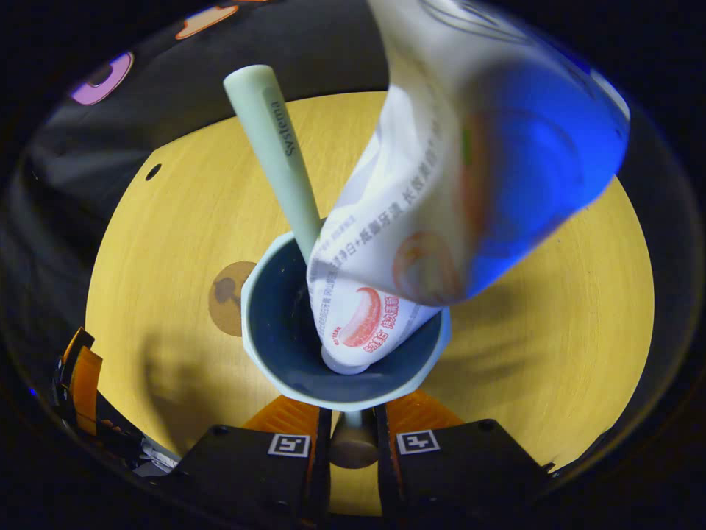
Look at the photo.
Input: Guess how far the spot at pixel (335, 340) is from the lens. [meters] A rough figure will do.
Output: 0.08 m or so.
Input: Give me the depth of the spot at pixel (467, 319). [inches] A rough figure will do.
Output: Depth: 7 in.
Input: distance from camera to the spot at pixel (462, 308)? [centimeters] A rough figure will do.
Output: It's 19 cm away.
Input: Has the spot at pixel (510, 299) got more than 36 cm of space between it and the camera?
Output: no
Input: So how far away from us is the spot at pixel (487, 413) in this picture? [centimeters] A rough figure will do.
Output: 15 cm, roughly.
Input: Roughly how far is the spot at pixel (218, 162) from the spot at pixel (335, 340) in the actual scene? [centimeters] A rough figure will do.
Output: I'd say 38 cm.
